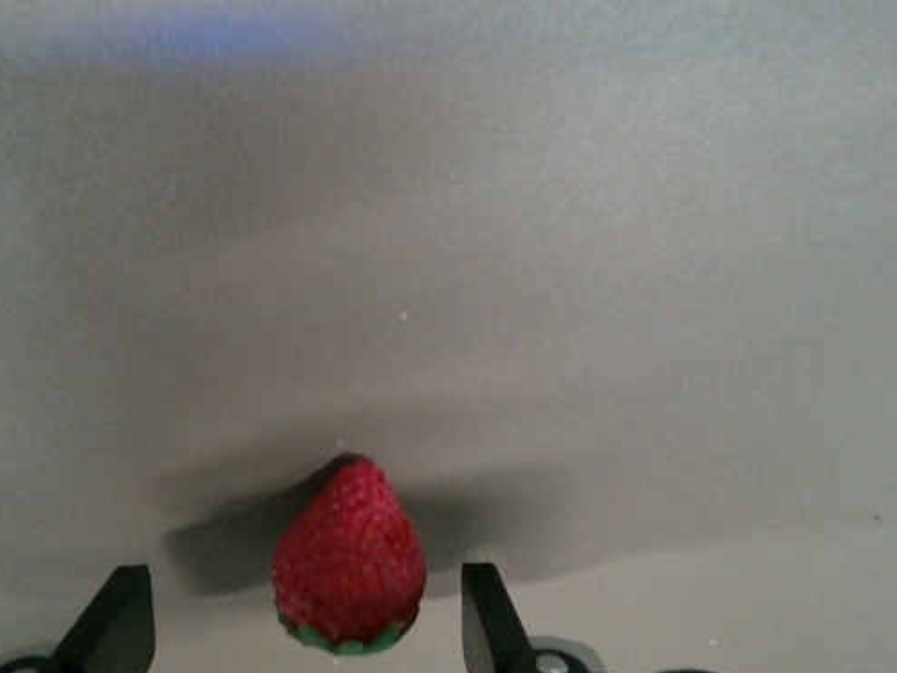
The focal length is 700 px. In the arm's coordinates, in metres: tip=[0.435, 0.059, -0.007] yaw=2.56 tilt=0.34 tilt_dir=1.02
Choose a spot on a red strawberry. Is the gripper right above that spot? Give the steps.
Red strawberry: at (351, 574)
Where the gripper would land: (307, 584)
Error right in the picture ≈ 0.010 m
Error up in the picture ≈ 0.025 m
Picture right, in the arm's axes = (cos(yaw), sin(yaw)) = (cos(2.56), sin(2.56)) = (-0.836, 0.549)
Picture up, in the arm's axes = (-sin(yaw), cos(yaw)) = (-0.549, -0.836)
Move = error right × picture right + error up × picture up = 0.010 × (-0.836, 0.549) + 0.025 × (-0.549, -0.836) = (-0.022, -0.015) m
Goal = tip + move = (0.435, 0.059) + (-0.022, -0.015) = (0.413, 0.044) m
Length of the move = √((-0.022)² + (-0.015)²) = 0.027 m
Lined up (within 0.02 m)? 0.027 ≥ 0.02, so no
